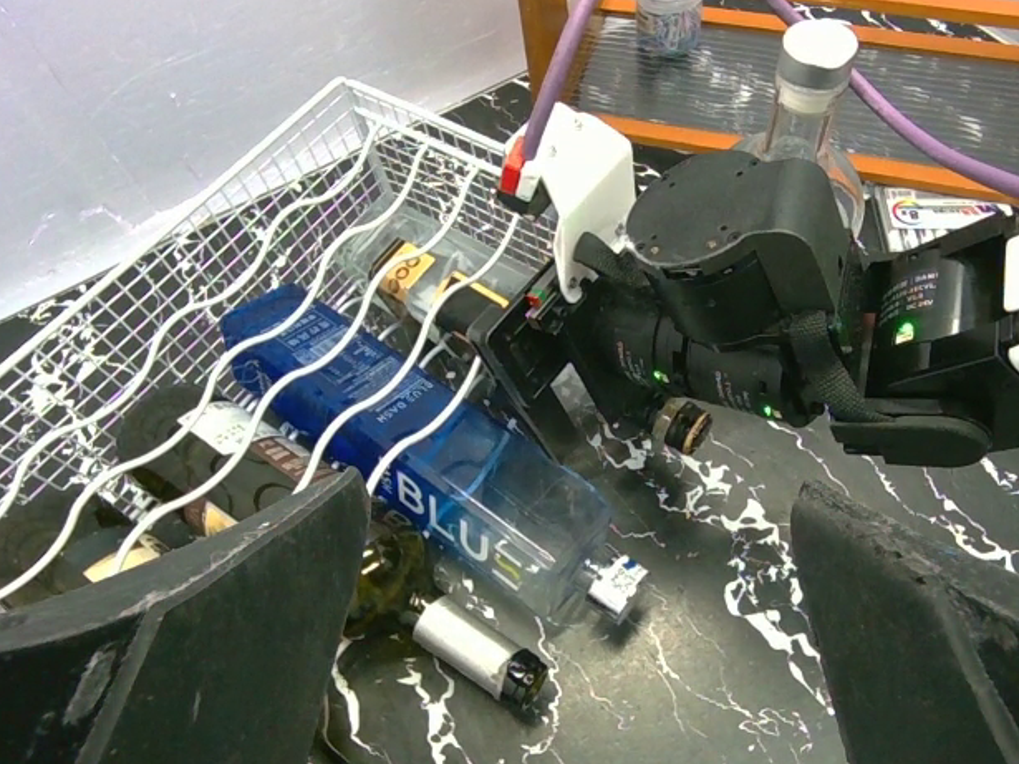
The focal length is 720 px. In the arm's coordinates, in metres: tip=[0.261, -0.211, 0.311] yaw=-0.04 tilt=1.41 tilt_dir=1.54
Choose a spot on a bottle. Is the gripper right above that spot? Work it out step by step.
Bottle: at (507, 509)
Spot straight below the gripper: (601, 694)
Offset right in the image ~ -0.051 m
Offset up in the image ~ 0.089 m
Image right, in the arm's axes = (cos(yaw), sin(yaw)) = (cos(-0.04), sin(-0.04)) = (0.999, -0.040)
Image up, in the arm's axes = (-sin(yaw), cos(yaw)) = (0.040, 0.999)
Move = offset right * image right + offset up * image up = -0.051 * (0.999, -0.040) + 0.089 * (0.040, 0.999) = (-0.047, 0.091) m
New position = tip + move = (0.261, -0.211) + (-0.047, 0.091) = (0.214, -0.120) m
Length of the move = sqrt((-0.047)**2 + 0.091**2) = 0.102 m
Lined up (within 0.02 m)? 0.102 >= 0.02, so no
